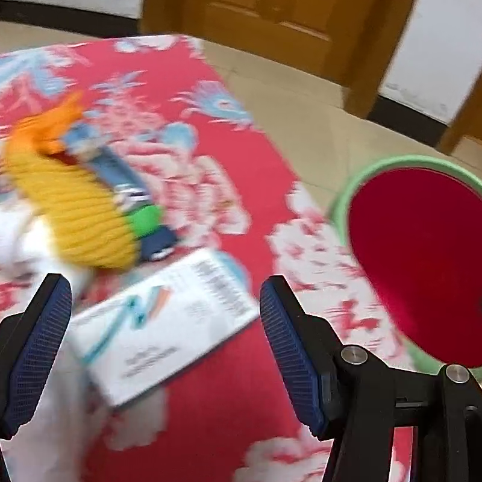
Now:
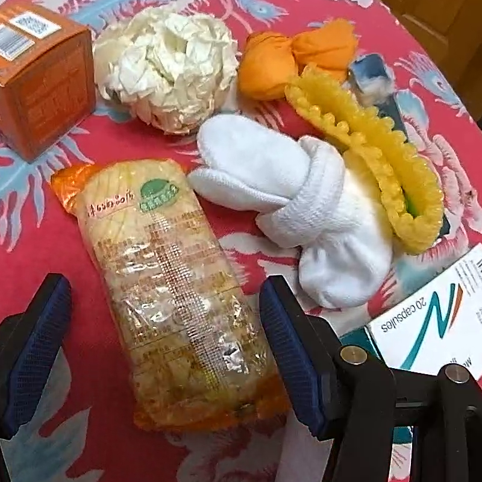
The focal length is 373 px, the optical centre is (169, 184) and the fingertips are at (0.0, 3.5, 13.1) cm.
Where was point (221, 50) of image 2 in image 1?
out of view
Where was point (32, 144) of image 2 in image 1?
out of view
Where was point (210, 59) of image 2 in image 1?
out of view
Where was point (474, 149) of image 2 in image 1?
[249, 157]
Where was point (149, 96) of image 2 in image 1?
out of view
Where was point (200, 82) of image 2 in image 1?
out of view
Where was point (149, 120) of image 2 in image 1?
out of view
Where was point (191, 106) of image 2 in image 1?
out of view
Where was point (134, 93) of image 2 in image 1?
out of view
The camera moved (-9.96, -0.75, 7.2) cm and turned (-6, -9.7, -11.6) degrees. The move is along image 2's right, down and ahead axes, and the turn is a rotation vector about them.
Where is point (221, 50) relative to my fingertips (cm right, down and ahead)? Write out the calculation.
Same point in image 1: out of view, so can't triangulate
Depth ≈ 14.2 cm
Right of the camera ≈ 2.1 cm
Down from the camera ≈ -5.4 cm
Offset = (right, down, depth) - fingertips = (2.1, -5.4, 14.2) - (0.0, 3.5, 13.1) = (2.1, -8.9, 1.1) cm
Between the fingers? no
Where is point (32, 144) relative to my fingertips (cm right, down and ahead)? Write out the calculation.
Same point in image 1: out of view, so can't triangulate
Depth ≈ 14.8 cm
Right of the camera ≈ -5.7 cm
Down from the camera ≈ -1.7 cm
Offset = (right, down, depth) - fingertips = (-5.7, -1.7, 14.8) - (0.0, 3.5, 13.1) = (-5.7, -5.2, 1.7) cm
Between the fingers? no
